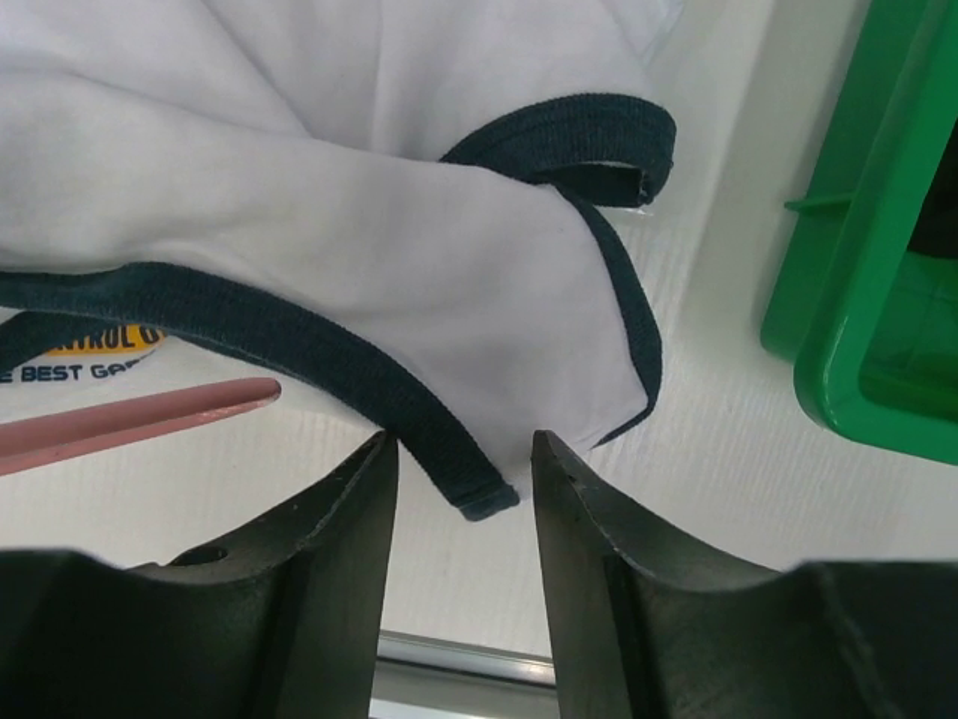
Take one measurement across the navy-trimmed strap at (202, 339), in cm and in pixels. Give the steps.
Real size: about 11.2 cm
Endpoints: (42, 274), (480, 451)
Size in pixels = sqrt((480 - 42)^2 + (451 - 274)^2) = 472 px
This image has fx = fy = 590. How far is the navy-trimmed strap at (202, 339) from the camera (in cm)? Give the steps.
Distance from the camera = focal length * real size / size in pixels = 590 * 11.2 / 472 = 14.0 cm
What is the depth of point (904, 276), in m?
0.207
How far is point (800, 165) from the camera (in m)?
0.200
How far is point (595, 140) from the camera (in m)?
0.145
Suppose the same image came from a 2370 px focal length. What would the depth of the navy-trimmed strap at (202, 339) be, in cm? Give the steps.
Distance from the camera = focal length * real size / size in pixels = 2370 * 11.2 / 472 = 56.2 cm
